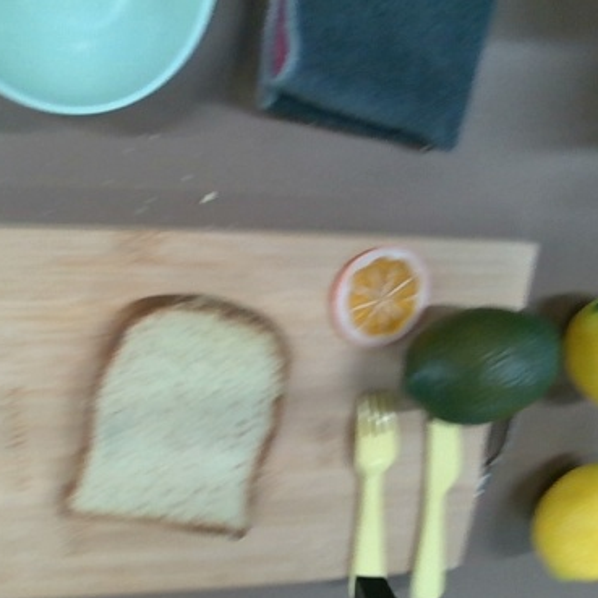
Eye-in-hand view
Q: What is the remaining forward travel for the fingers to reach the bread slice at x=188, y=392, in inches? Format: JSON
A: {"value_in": 8.1}
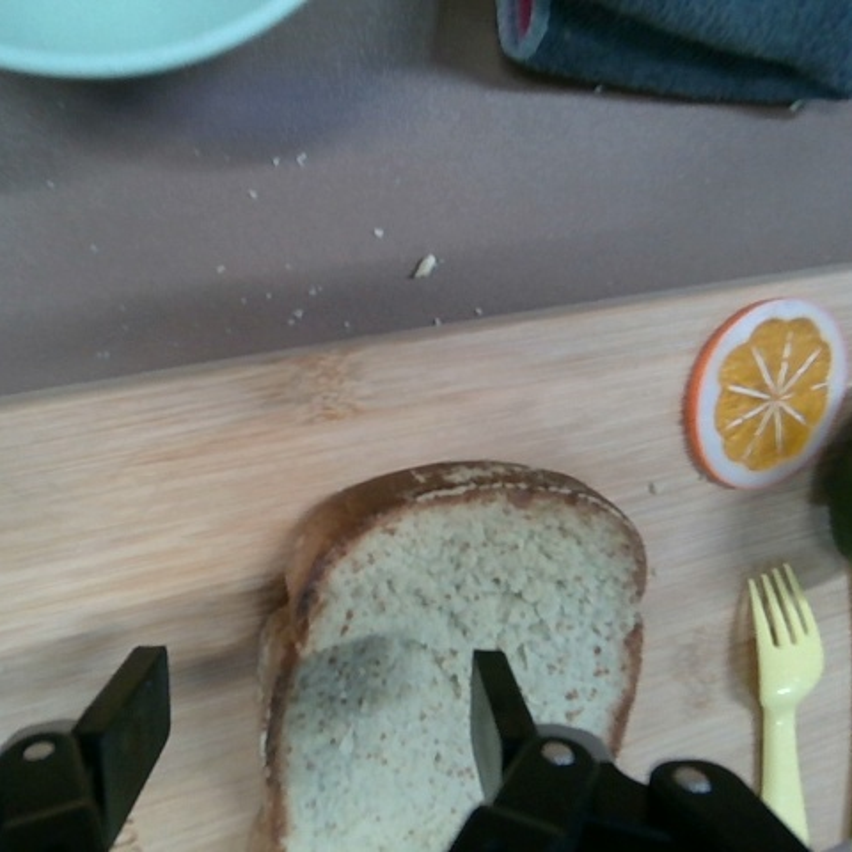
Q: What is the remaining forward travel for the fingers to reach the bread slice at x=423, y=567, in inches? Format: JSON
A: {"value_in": 0.4}
